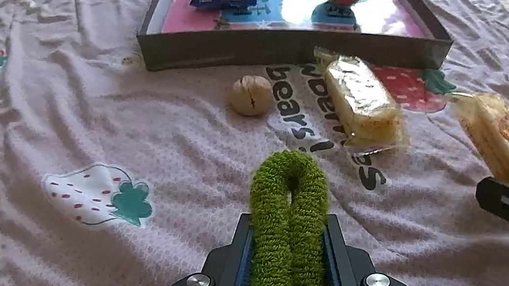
Q1. Turn the image a quarter turn counterclockwise. Which of the green fuzzy scrunchie or the walnut would then be further left?
A1. the walnut

Q2. Someone ordered these by distance from the lens, farthest first: the green fuzzy scrunchie, then the walnut. Is that wrong or correct?
A2. wrong

